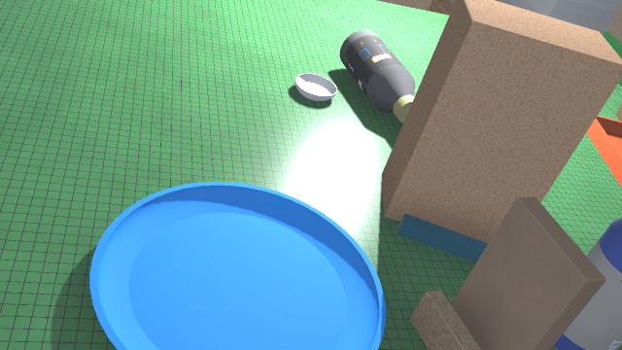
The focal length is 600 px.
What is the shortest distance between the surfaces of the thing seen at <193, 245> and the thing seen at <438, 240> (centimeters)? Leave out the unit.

6.2

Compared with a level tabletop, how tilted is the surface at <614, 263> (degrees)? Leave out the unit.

89

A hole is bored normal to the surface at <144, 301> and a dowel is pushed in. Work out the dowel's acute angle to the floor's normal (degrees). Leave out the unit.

0

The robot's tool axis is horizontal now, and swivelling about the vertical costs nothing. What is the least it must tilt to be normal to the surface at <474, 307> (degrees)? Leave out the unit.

0

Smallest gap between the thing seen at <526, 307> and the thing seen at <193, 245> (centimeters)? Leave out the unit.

5.7

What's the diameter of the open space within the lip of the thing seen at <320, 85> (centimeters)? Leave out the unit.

4.9

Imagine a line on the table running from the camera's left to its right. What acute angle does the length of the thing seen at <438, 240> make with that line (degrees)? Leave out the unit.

13

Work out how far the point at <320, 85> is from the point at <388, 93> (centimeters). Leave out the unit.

8.9

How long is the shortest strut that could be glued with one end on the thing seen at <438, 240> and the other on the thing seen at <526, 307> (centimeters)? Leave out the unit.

7.1

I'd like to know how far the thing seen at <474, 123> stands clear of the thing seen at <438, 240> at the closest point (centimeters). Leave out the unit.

0.7

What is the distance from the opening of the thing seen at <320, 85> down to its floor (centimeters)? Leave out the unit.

0.9

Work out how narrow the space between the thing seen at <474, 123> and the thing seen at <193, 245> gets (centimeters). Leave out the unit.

6.6

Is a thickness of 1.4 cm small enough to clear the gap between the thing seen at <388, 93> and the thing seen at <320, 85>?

yes

